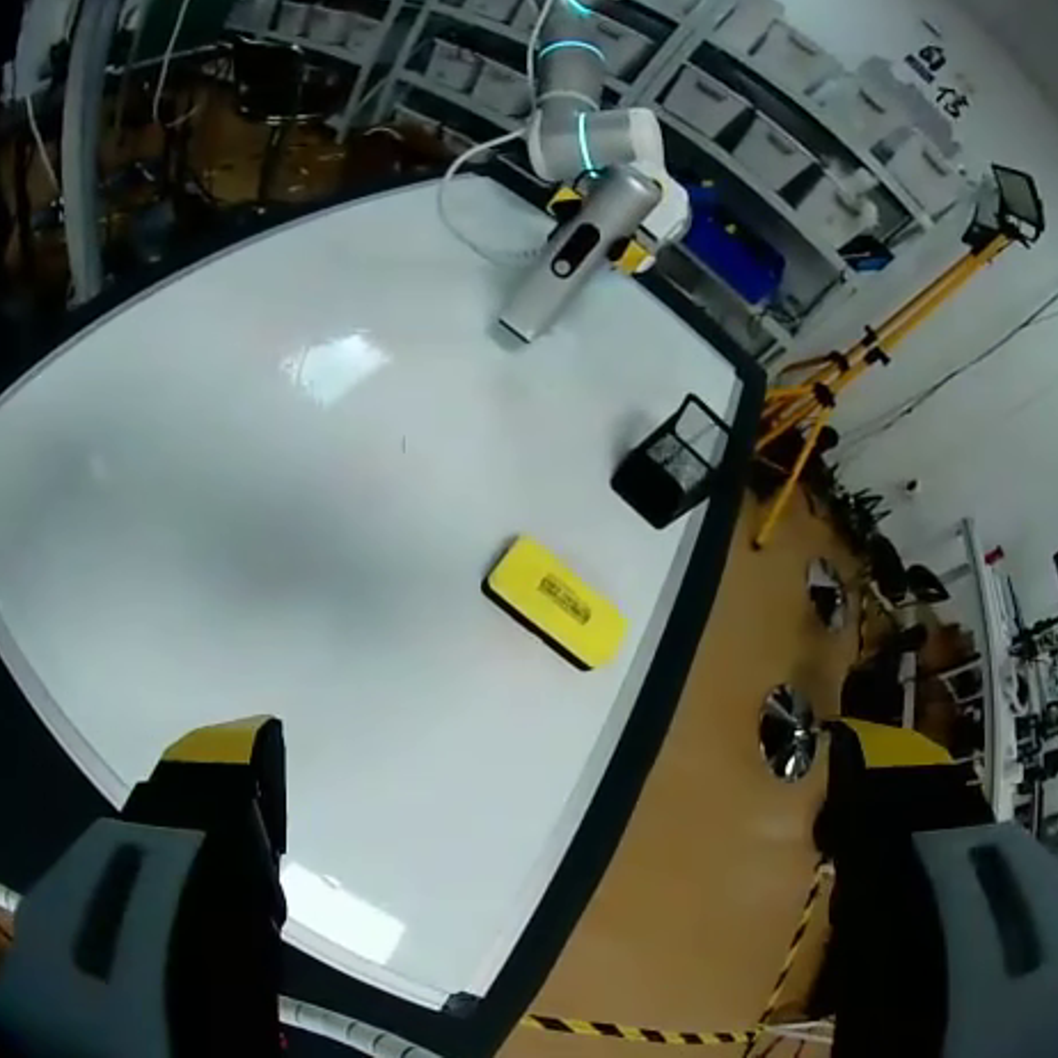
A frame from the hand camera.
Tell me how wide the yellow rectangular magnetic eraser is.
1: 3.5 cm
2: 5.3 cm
2: 5.3 cm
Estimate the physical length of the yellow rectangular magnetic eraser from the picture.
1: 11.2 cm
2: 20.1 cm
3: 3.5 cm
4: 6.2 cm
1: 11.2 cm
